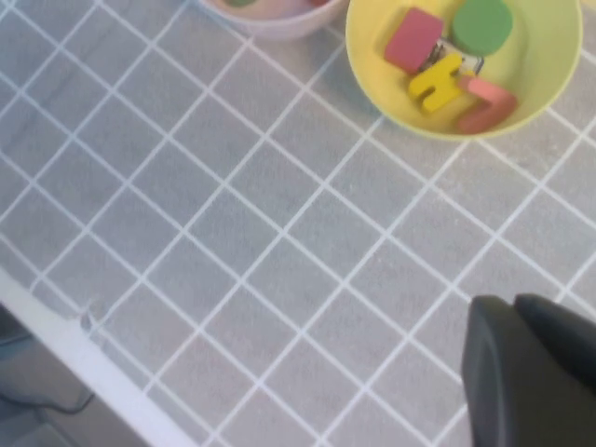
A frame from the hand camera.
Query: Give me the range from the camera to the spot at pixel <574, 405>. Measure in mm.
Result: 73 mm
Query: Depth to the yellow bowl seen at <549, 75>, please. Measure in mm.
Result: 303 mm
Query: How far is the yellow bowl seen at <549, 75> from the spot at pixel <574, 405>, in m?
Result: 0.272 m
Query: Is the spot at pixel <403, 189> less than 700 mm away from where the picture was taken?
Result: yes
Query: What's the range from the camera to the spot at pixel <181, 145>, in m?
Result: 0.355 m
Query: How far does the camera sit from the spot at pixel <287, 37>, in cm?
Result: 34.0 cm
